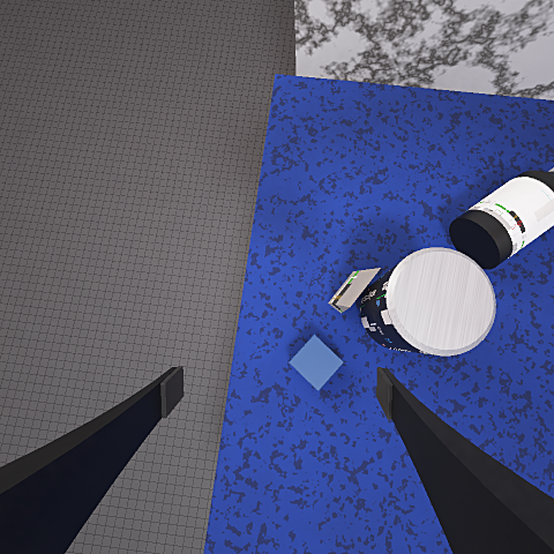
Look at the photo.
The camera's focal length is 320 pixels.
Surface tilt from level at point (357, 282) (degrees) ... 76 degrees
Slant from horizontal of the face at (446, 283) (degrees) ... 0 degrees
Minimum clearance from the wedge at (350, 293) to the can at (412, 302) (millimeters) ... 6 mm
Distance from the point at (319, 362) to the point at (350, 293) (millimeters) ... 68 mm
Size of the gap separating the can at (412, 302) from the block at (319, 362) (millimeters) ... 36 mm
